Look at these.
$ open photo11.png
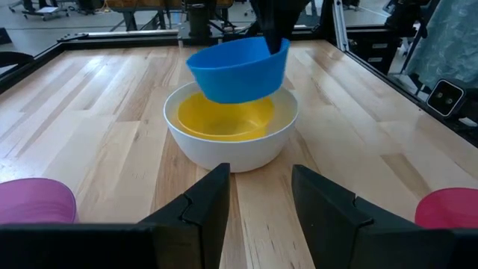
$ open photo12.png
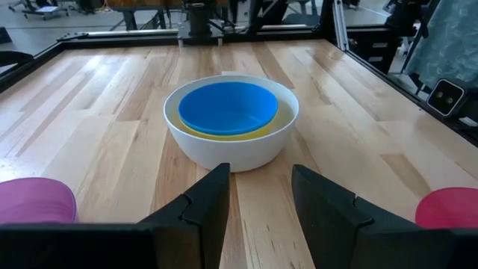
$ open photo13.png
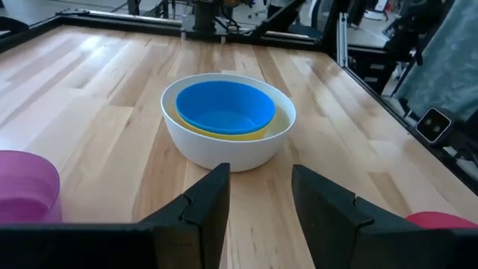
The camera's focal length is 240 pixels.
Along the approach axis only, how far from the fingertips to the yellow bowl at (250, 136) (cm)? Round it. about 15cm
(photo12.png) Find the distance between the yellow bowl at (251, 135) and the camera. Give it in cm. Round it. about 25cm
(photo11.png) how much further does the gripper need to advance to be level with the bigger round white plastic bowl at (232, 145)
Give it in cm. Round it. about 13cm
